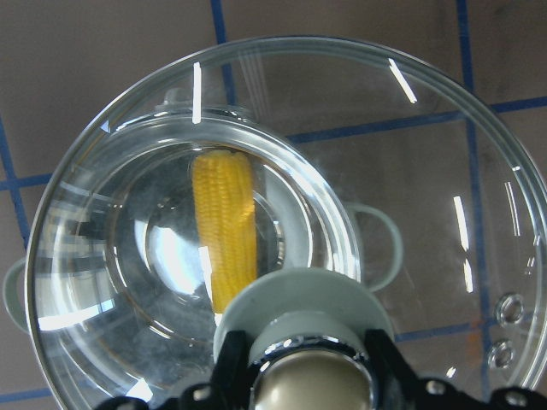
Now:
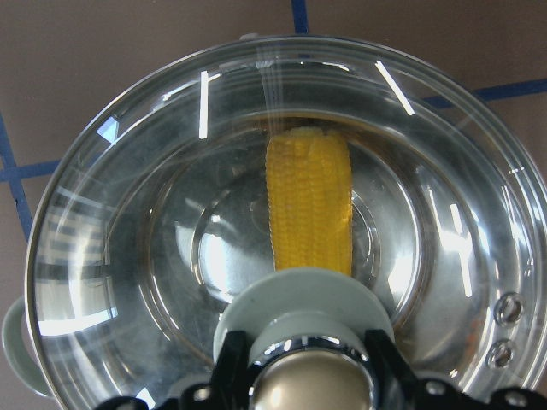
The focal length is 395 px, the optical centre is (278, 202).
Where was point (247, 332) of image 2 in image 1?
moved
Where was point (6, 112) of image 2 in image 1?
[10, 138]
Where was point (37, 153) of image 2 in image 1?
[32, 168]
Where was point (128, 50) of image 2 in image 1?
[101, 94]
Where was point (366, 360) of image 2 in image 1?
moved
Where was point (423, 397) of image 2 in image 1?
on the gripper
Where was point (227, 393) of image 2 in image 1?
on the gripper
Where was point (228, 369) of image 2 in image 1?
on the gripper
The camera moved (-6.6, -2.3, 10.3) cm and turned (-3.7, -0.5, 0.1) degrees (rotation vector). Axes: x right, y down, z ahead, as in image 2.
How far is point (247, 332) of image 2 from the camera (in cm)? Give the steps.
Same point in image 1: it moved, so can't triangulate
Estimated depth ≈ 14.7 cm
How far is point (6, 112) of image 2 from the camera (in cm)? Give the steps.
Same point in image 1: (10, 138)
Lens distortion: small
Without the rotation = (10, 138) rotated by (3.7, 0.5, -0.1) degrees = (12, 112)
Shift in x = 12 - 6 = 6 px, too small to triangulate
Estimated depth ≈ 29.8 cm
